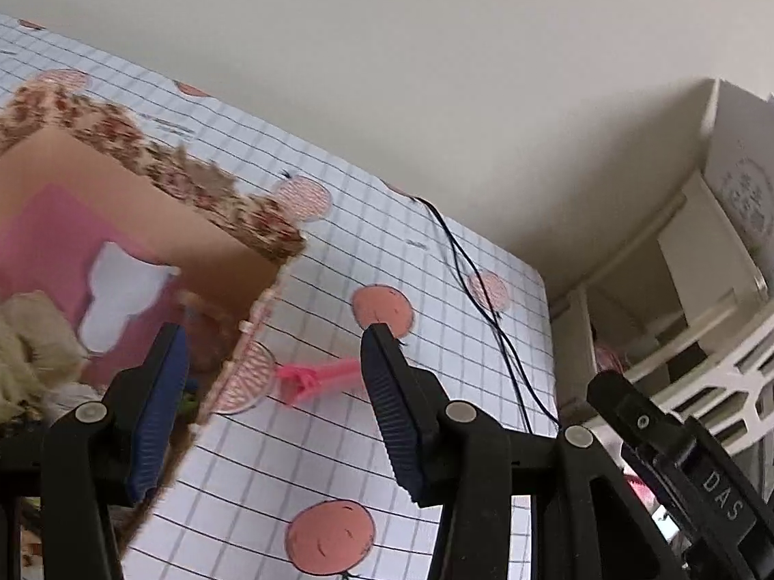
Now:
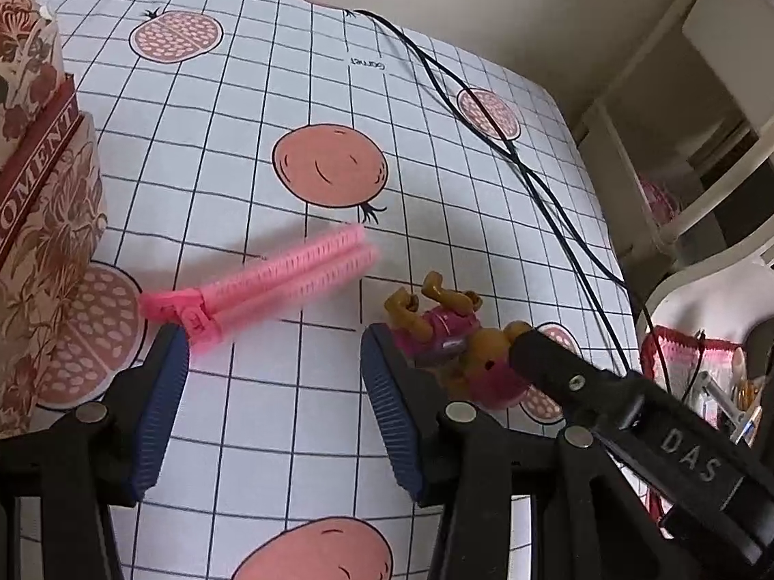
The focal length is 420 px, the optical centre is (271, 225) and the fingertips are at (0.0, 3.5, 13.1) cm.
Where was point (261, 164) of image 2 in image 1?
[345, 304]
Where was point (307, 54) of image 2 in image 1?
[381, 232]
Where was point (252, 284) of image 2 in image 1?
[338, 370]
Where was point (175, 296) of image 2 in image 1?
[297, 367]
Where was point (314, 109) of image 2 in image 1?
[379, 274]
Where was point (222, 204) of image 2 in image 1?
[322, 323]
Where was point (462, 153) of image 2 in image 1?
[462, 317]
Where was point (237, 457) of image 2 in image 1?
[309, 456]
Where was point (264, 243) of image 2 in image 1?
[342, 351]
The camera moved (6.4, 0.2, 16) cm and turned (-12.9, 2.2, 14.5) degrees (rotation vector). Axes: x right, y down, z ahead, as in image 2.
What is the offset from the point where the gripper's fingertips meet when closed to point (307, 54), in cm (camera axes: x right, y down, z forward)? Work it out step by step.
Same point in image 1: (381, 232)
Lens distortion: too large to triangulate
Depth by eye: about 29.0 cm
Right of the camera: about 2.6 cm
Down from the camera: about -12.6 cm
From the fingertips = (right, down, depth) - fingertips = (2.6, -12.6, 29.0) - (0.0, 3.5, 13.1) = (2.6, -16.1, 15.9) cm
Between the fingers? no
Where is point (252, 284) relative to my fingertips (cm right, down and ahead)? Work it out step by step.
Same point in image 1: (338, 370)
Lens distortion: too large to triangulate
Depth by eye: about 16.5 cm
Right of the camera = (x - centre x) * depth / focal length = (252 - 271) * 16.5 / 420 = -0.7 cm
Down from the camera = (y - centre y) * depth / focal length = (284 - 225) * 16.5 / 420 = 2.3 cm
From the fingertips = (right, down, depth) - fingertips = (-0.7, 2.3, 16.5) - (0.0, 3.5, 13.1) = (-0.7, -1.2, 3.4) cm
Between the fingers? no
